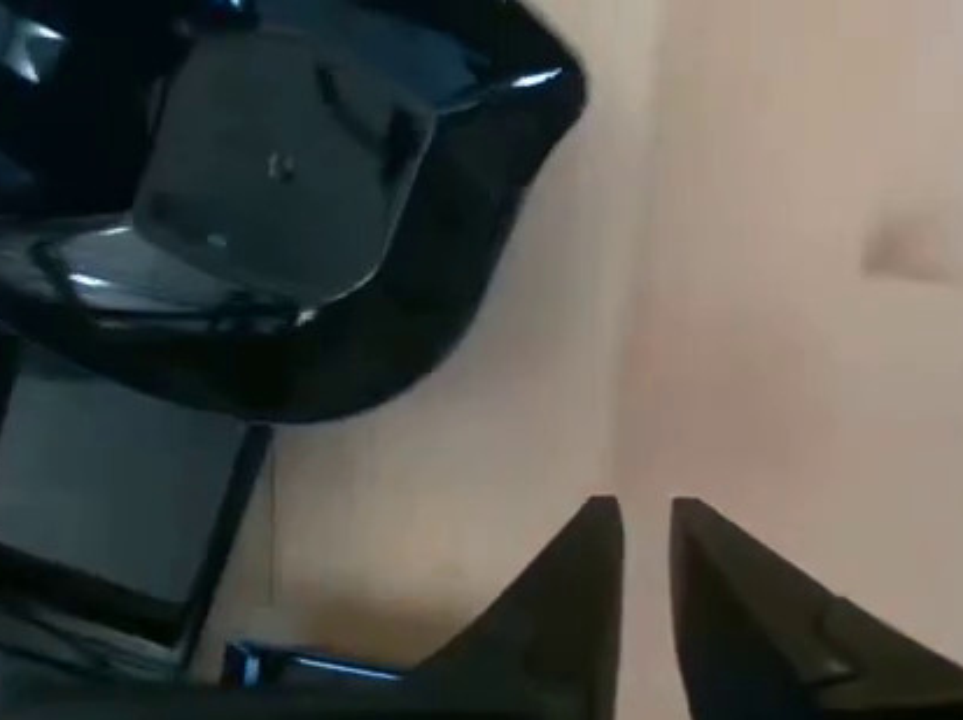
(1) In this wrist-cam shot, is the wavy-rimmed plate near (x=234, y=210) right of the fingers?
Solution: no
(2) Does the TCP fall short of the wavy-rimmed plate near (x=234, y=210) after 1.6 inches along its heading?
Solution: no
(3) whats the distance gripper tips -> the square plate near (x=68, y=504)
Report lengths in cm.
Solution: 11.3
